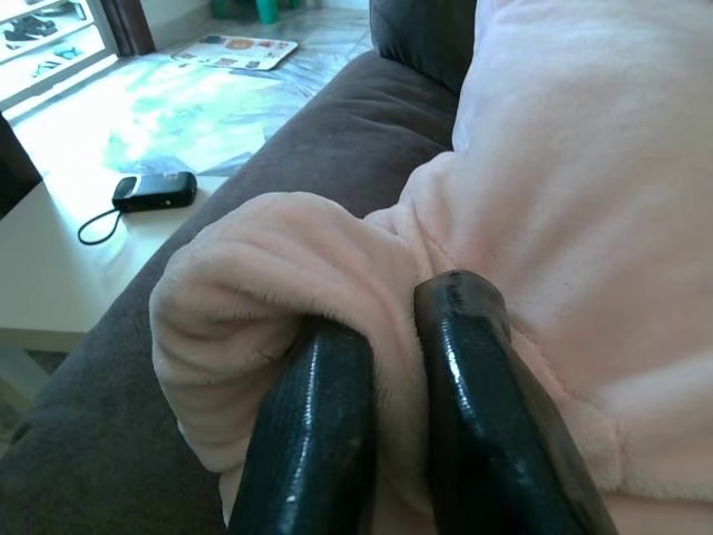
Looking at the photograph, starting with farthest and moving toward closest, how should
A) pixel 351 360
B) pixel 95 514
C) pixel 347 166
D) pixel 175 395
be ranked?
pixel 347 166 > pixel 95 514 > pixel 175 395 > pixel 351 360

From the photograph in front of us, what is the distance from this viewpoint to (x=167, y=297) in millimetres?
77

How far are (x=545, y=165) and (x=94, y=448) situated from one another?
0.228 metres

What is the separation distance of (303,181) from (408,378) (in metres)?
0.315

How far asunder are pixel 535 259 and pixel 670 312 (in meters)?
0.028

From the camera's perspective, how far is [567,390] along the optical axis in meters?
0.087

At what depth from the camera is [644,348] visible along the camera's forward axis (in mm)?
87

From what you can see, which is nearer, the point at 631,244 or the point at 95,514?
the point at 631,244

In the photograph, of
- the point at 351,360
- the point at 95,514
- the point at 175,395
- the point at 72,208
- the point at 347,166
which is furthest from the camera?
the point at 72,208

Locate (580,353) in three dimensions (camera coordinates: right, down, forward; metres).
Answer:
(0.045, 0.018, 0.090)

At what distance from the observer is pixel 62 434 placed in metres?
0.221

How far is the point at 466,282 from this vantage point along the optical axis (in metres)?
0.082

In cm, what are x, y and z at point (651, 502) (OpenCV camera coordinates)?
(5.1, 4.1, 7.7)

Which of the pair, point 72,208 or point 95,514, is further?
point 72,208

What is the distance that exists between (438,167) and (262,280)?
0.077 m

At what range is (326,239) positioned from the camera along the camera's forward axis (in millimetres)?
82

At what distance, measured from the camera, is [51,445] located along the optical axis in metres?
0.219

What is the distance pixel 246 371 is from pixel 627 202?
0.088 metres

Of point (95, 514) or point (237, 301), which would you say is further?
point (95, 514)

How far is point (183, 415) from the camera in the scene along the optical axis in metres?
0.097

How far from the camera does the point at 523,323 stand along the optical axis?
9.6 centimetres

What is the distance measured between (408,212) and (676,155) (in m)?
0.063

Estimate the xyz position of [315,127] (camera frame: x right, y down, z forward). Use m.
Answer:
(-0.042, -0.137, 0.451)
